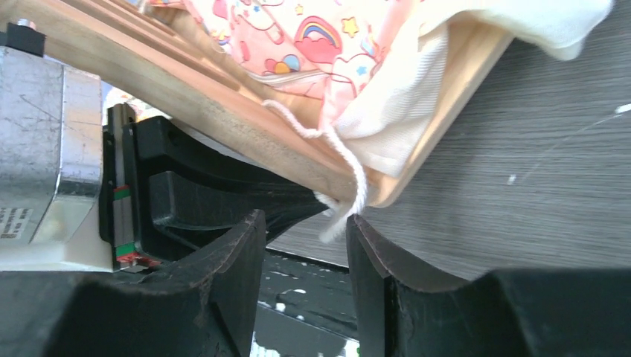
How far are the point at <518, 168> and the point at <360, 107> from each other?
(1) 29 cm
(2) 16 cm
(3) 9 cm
(2)
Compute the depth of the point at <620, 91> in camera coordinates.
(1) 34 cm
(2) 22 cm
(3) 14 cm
(2)
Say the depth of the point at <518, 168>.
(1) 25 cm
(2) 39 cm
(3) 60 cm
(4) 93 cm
(1)
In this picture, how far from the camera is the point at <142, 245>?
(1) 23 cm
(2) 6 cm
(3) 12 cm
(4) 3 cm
(3)
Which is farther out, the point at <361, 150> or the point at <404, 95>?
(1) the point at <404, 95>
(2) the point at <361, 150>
(2)
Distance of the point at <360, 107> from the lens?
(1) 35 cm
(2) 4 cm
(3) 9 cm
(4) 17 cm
(4)
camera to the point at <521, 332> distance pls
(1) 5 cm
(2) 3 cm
(2)
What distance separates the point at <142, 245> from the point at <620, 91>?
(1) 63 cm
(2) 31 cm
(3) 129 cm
(2)
